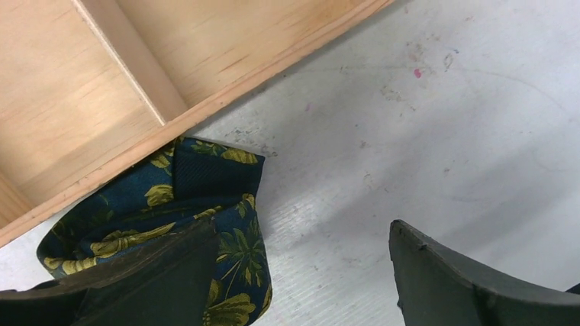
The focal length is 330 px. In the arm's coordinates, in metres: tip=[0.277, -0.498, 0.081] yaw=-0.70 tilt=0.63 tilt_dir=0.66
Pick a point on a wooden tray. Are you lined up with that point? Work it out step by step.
Wooden tray: pixel (91, 111)
Spot straight below the gripper: (290, 188)
Error right in the image ≈ -0.109 m
Error up in the image ≈ 0.050 m
Image right, in the arm's axes = (cos(yaw), sin(yaw)) = (cos(-0.70), sin(-0.70)) = (0.765, -0.644)
Image up, in the arm's axes = (-sin(yaw), cos(yaw)) = (0.644, 0.765)
Move = error right × image right + error up × image up = -0.109 × (0.765, -0.644) + 0.050 × (0.644, 0.765) = (-0.051, 0.108) m
New position = tip + move = (0.277, -0.498) + (-0.051, 0.108) = (0.226, -0.390) m
Distance to move = √((-0.051)² + 0.108²) = 0.119 m
Lined up (within 0.02 m)? 0.119 ≥ 0.02, so no
